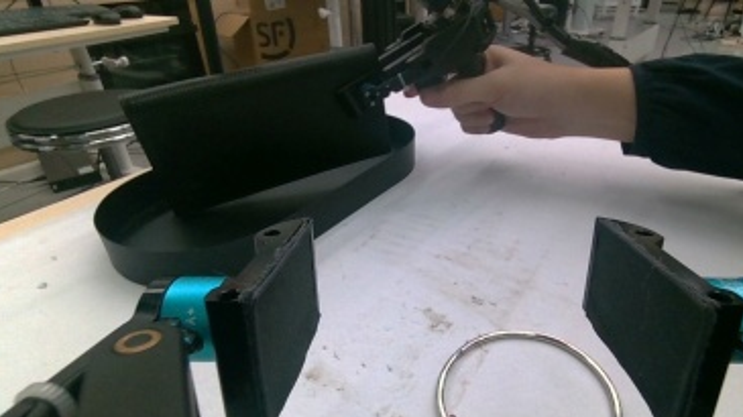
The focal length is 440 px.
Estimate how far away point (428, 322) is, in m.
0.259
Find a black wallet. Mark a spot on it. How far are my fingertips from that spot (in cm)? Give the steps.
Where the fingertips would meet: pixel (451, 273), depth ~ 11.4 cm
Black wallet: pixel (241, 131), depth ~ 33.5 cm
Ahead = object depth - fingertip depth = 33.5 - 11.4 = 22.1 cm
Right of the fingertips ~ -14.0 cm
Down from the fingertips ~ -9.3 cm
Total distance = sqrt(ahead**2 + right**2 + down**2) = sqrt(22.1**2 + (-14.0)**2 + (-9.3)**2) = 27.8 cm
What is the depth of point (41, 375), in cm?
22.9
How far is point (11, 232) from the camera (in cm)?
34.6
